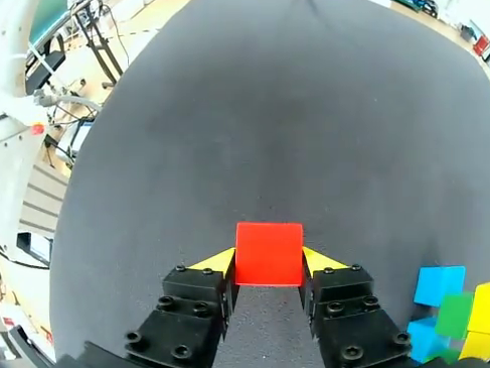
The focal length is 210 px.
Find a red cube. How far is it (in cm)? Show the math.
Position in the image: (269, 245)
Endpoints: (234, 254), (303, 254)
Apparent size = 303 - 234 = 69 px
True size ~ 3.0 cm
Distance = focal length * true size / apparent size = 210 * 3.0 / 69 = 9.1 cm
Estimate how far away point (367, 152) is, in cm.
16.1
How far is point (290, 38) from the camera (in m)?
0.213
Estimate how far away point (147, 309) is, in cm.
10.7
